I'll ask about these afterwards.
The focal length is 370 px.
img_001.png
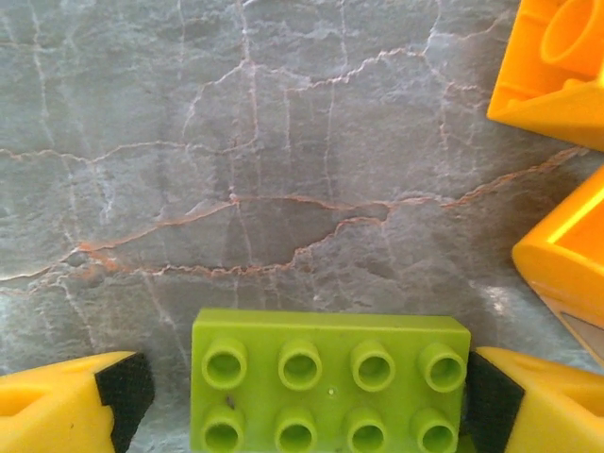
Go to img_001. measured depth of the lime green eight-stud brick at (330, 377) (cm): 8.4
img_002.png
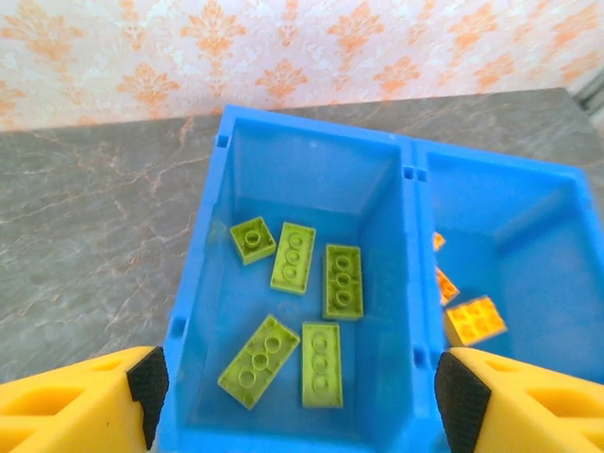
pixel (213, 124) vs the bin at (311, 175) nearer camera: bin at (311, 175)
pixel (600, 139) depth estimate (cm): 50.9
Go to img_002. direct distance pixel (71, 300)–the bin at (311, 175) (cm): 23.2
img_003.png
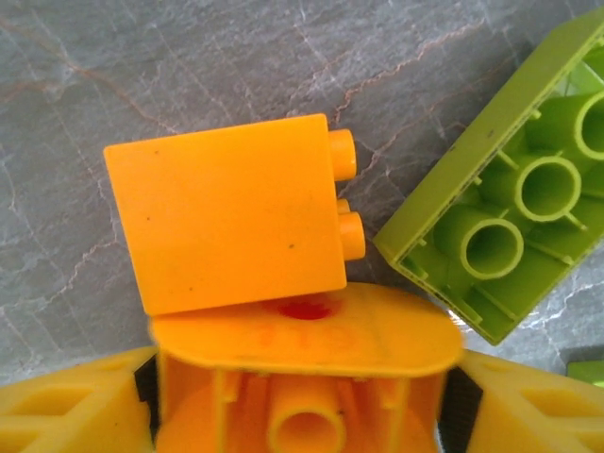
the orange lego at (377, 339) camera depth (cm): 7.2
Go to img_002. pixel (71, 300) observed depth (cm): 31.0
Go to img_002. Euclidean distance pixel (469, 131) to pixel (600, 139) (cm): 20.0
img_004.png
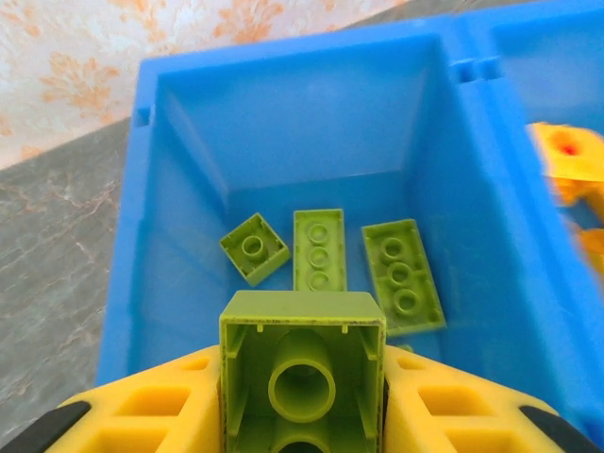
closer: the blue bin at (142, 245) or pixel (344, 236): blue bin at (142, 245)
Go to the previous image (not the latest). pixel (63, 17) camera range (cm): 8.6
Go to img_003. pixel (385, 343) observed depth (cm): 7.1
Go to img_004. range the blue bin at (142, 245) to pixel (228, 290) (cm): 10.0
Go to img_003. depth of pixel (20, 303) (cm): 10.2
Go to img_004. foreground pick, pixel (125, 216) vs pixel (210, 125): pixel (125, 216)
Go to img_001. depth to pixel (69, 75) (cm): 8.1
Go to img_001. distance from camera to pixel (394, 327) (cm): 8.5
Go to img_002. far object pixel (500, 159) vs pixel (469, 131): pixel (469, 131)
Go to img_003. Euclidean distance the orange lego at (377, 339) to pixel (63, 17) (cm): 10.0
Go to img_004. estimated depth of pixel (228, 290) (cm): 23.7
